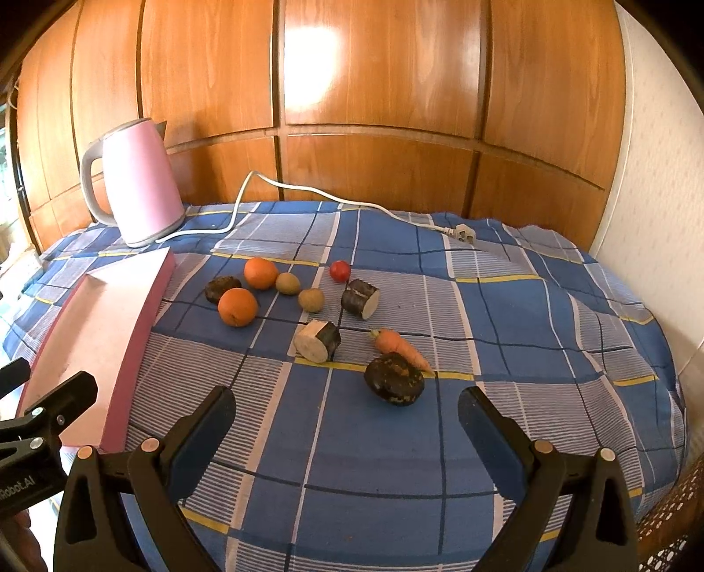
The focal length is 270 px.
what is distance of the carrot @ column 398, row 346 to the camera roughly 226mm
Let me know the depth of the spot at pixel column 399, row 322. roughly 271mm
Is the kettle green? No, the kettle is pink.
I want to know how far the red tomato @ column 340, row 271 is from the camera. roughly 308mm
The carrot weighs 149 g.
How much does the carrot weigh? 149 g
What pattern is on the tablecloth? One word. Plaid
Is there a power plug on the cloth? Yes, a plug on a white cord is lying on the cloth.
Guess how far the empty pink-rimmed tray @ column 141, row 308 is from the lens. roughly 219mm
